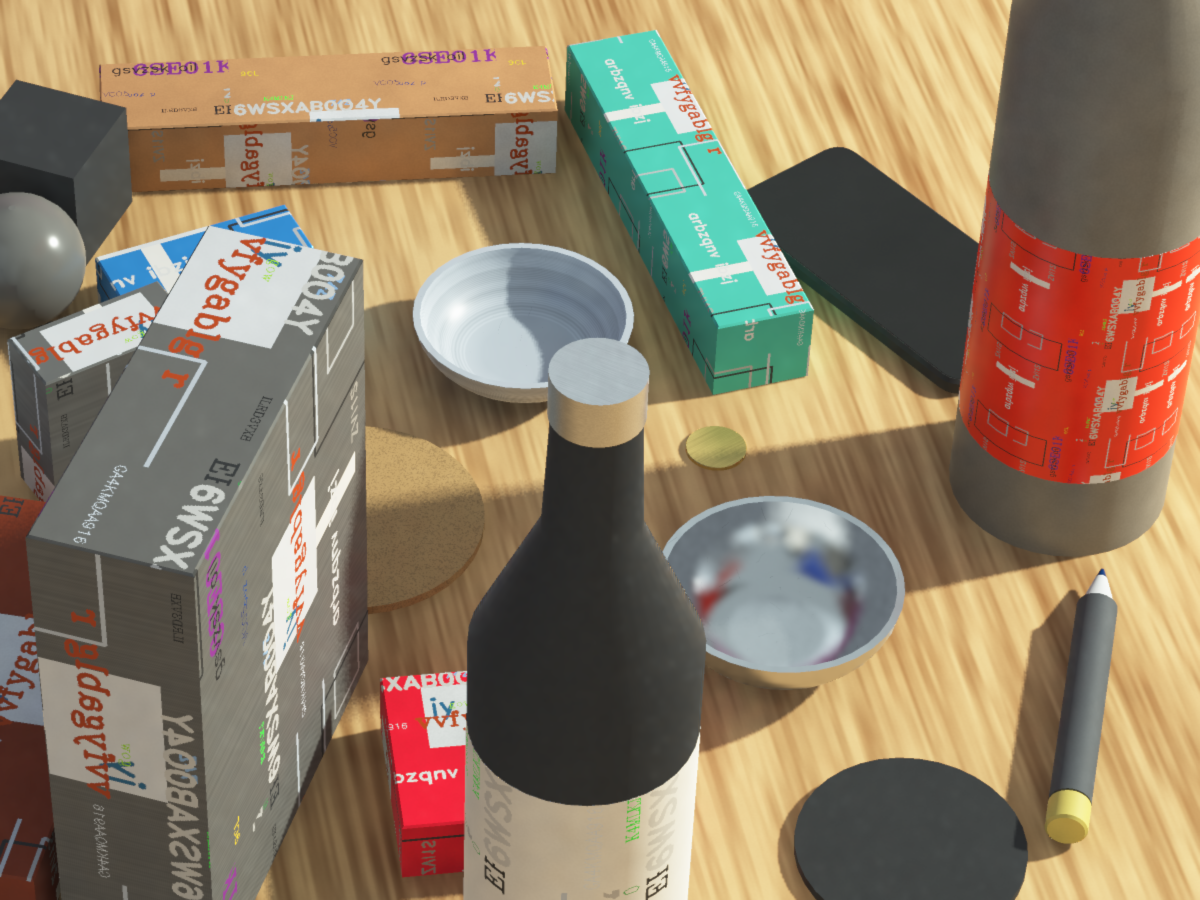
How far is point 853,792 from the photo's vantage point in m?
1.39

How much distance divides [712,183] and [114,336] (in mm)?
283

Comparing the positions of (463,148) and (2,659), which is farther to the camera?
(463,148)

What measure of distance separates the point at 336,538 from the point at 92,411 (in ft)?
0.52

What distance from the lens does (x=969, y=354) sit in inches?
57.96

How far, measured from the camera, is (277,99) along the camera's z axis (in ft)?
5.36

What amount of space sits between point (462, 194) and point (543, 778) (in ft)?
1.68

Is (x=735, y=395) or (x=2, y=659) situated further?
(x=735, y=395)

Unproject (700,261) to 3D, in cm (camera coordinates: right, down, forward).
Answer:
(4.2, -7.8, 156.2)

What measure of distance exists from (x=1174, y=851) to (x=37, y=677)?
0.42 meters

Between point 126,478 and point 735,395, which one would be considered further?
point 735,395

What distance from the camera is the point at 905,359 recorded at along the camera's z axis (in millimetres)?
1575

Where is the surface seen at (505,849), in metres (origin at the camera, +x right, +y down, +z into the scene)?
(-0.031, 0.129, 1.219)

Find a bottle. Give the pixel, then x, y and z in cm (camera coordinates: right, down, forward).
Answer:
(585, 670), at (-0.4, 6.8, 116.0)

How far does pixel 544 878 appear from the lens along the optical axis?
47.94 inches

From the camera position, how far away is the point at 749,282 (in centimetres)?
155.3

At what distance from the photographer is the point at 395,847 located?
137.3 centimetres

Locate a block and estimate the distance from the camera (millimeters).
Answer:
(67, 156), 1576 millimeters

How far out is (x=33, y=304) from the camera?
1543mm
